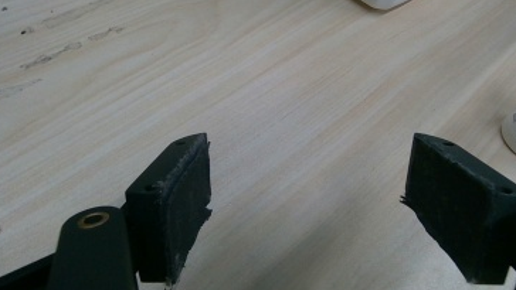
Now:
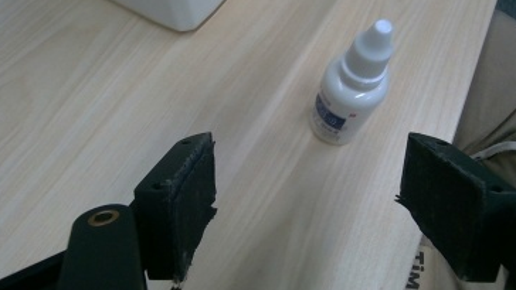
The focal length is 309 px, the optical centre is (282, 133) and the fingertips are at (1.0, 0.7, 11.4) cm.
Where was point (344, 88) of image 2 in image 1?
out of view
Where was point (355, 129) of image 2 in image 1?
out of view
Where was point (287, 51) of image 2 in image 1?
[474, 58]
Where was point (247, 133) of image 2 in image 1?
[430, 119]
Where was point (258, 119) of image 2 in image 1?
[443, 109]
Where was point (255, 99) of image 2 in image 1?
[441, 90]
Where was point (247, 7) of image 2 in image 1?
[437, 10]
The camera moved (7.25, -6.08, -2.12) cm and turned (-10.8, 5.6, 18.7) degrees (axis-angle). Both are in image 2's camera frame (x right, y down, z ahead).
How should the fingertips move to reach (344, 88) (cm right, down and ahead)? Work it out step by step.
Match in image 1: out of view, so can't triangulate
Estimated depth ≈ 13.9 cm
Right of the camera = (x - centre x) × depth / focal length = (344 - 282) × 13.9 / 309 = 2.8 cm
Down from the camera = (y - centre y) × depth / focal length = (88 - 133) × 13.9 / 309 = -2.0 cm
From the fingertips = (right, down, depth) - fingertips = (2.8, -2.0, 13.9) - (1.0, 0.7, 11.4) = (1.8, -2.7, 2.5) cm
Between the fingers? no
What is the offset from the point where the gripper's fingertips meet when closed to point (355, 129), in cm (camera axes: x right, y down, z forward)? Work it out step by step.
Match in image 1: out of view, so can't triangulate
Estimated depth ≈ 16.5 cm
Right of the camera = (x - centre x) × depth / focal length = (355 - 282) × 16.5 / 309 = 3.9 cm
Down from the camera = (y - centre y) × depth / focal length = (129 - 133) × 16.5 / 309 = -0.2 cm
From the fingertips = (right, down, depth) - fingertips = (3.9, -0.2, 16.5) - (1.0, 0.7, 11.4) = (2.9, -0.9, 5.1) cm
Between the fingers? no
